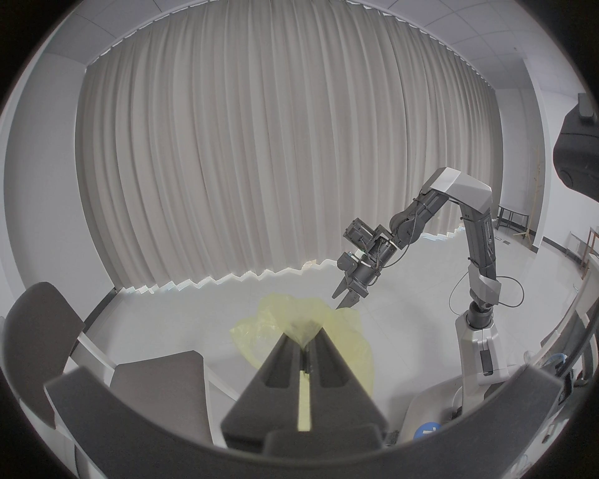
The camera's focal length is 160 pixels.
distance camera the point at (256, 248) 138.0 cm.
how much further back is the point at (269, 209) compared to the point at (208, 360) 55.6 cm.
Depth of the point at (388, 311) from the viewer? 93.5 cm.
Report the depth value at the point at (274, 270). 146.9 cm.
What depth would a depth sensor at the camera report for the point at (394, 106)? 107.7 cm.
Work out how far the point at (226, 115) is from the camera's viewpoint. 94.3 cm.
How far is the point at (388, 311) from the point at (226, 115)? 179.9 cm.
